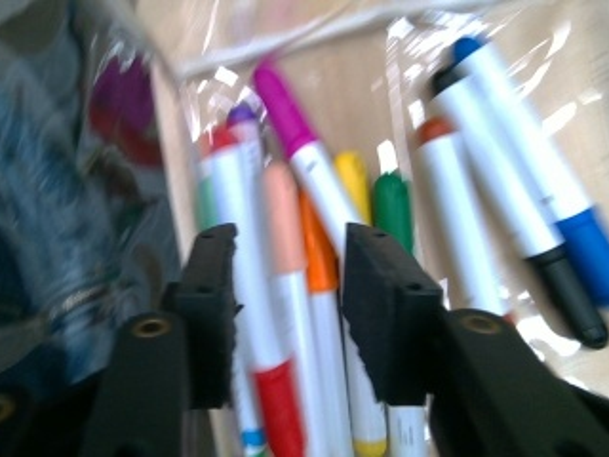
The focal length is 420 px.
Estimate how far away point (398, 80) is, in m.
0.195
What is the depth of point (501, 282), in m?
0.188
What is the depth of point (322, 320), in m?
0.182
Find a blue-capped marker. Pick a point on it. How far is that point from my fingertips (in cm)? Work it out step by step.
Where the fingertips would meet: pixel (287, 252), depth ≈ 11.2 cm
Blue-capped marker: pixel (552, 183), depth ≈ 17.2 cm
Forward = object depth − fingertip depth = 17.2 − 11.2 = 6.0 cm
Right of the fingertips ≈ 11.6 cm
Down from the fingertips ≈ -2.5 cm
Straight-line distance = √(forward² + right² + down²) = √(6.0² + 11.6² + (-2.5)²) = 13.3 cm
